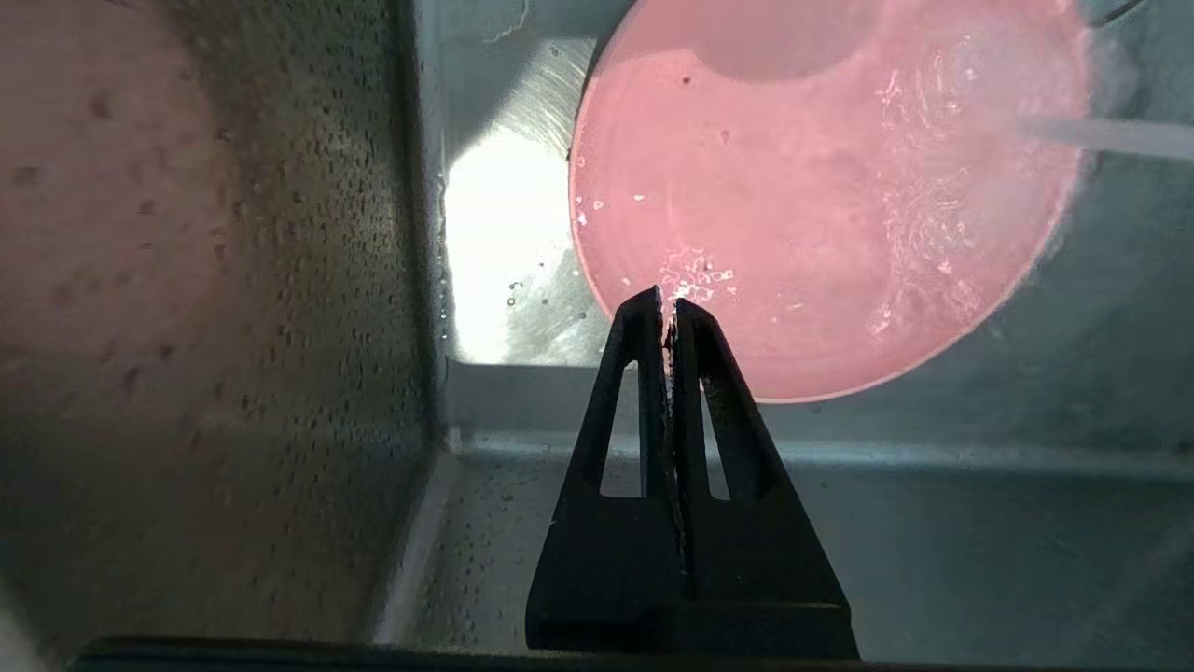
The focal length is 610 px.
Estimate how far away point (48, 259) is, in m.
0.086
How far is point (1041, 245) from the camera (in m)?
0.249
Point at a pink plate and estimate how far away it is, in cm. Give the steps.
Location: (814, 188)
Opposite edges: (571, 200), (1067, 200)
Apparent size = 1067 - 571 = 496 px
True size: about 19.7 cm
Depth = focal length * true size / apparent size = 610 * 19.7 / 496 = 24.2 cm
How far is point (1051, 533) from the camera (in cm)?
29.9
